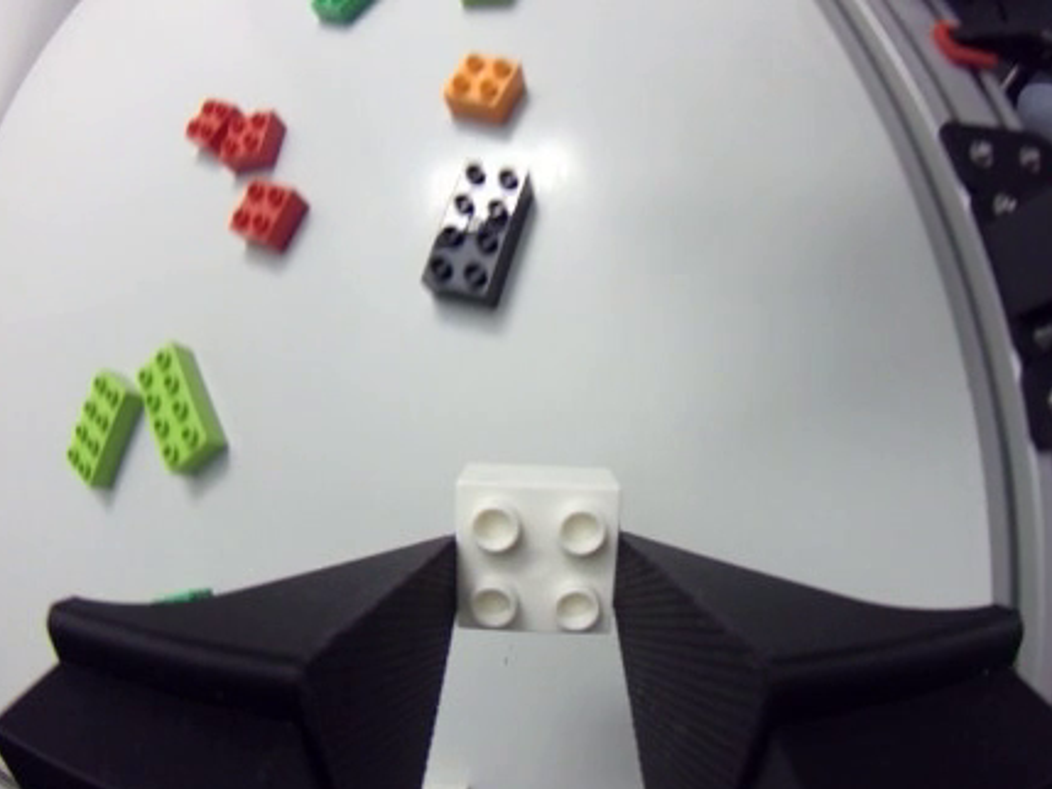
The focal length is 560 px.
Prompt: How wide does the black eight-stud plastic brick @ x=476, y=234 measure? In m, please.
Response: 0.035m or so.

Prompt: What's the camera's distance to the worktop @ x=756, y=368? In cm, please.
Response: That's 22.4cm.

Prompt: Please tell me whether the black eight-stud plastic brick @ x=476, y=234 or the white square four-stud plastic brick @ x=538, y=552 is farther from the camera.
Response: I think the black eight-stud plastic brick.

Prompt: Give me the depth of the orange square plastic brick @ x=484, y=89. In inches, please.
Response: The depth is 9.8in.

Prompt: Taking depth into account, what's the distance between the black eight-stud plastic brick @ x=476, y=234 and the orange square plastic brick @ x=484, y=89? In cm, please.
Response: Straight line: 8.7cm.

